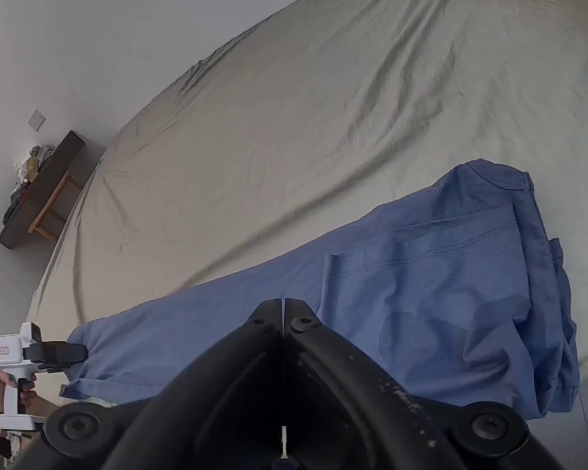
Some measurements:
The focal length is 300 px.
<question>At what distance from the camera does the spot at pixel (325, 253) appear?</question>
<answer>29.5 cm</answer>
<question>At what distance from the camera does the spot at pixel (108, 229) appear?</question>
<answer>73.3 cm</answer>
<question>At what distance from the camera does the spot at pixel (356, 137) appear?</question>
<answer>38.7 cm</answer>
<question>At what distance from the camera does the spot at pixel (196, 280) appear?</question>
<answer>41.6 cm</answer>
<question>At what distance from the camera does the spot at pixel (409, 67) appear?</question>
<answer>39.6 cm</answer>
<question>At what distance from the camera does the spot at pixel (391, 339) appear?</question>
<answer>20.7 cm</answer>
